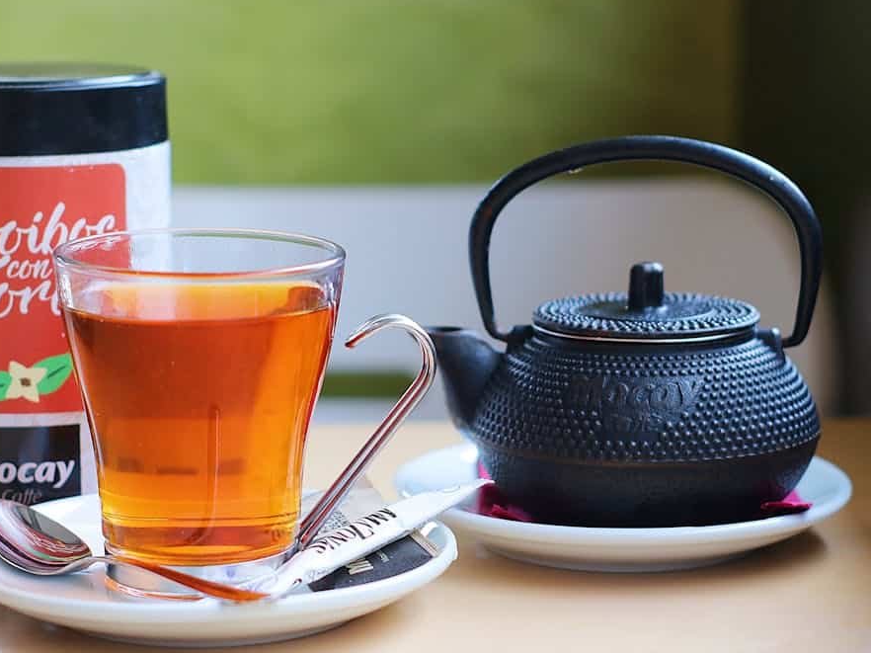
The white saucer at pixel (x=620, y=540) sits sixty-nine centimetres from the camera.
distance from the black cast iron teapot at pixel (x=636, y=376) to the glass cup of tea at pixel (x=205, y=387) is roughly fourteen centimetres
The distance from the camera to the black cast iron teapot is seventy-one centimetres.
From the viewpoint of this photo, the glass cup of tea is sixty-five centimetres away.
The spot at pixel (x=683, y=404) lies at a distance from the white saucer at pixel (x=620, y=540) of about five centimetres.
